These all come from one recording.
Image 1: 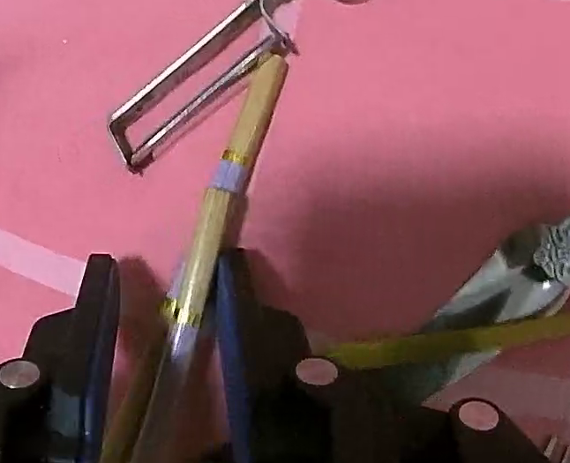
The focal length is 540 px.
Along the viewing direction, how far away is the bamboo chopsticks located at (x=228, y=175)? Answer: about 0.122 meters
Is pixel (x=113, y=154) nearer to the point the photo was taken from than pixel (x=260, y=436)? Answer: no
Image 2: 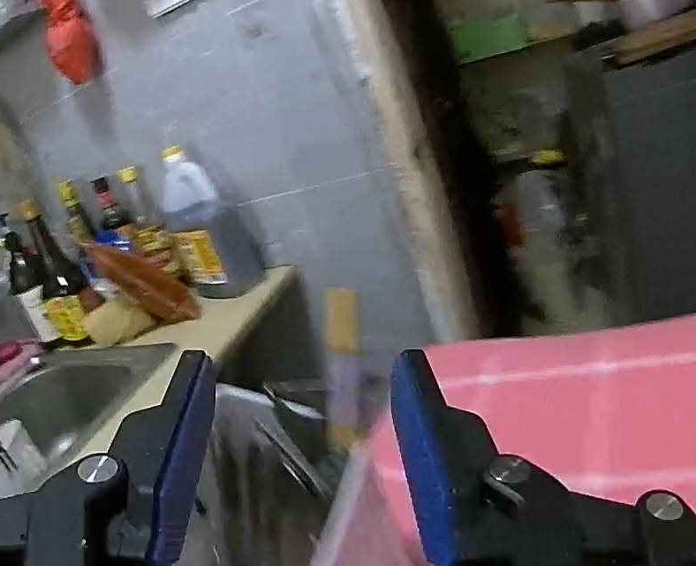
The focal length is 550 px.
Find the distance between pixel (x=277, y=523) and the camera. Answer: about 0.259 meters
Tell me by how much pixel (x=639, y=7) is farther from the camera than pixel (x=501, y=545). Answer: about 1.038 meters
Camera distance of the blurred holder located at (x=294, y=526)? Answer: about 0.255 meters
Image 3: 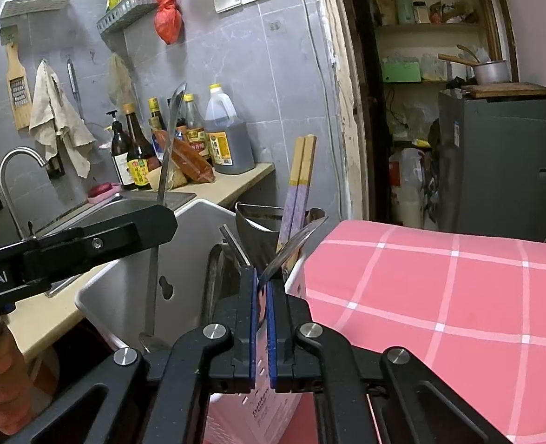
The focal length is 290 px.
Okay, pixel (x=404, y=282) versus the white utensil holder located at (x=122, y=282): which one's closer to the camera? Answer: the white utensil holder located at (x=122, y=282)
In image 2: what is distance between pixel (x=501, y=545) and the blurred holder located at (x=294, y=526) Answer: about 0.211 meters
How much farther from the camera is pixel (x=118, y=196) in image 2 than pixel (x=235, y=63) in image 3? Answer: 0.226 meters
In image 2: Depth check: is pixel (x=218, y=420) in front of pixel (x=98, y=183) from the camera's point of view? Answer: yes
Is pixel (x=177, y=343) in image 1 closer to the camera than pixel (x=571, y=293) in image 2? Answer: yes
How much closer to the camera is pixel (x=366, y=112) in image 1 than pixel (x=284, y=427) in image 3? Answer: 0.061 meters
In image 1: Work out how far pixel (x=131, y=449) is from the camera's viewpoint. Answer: about 0.112 meters
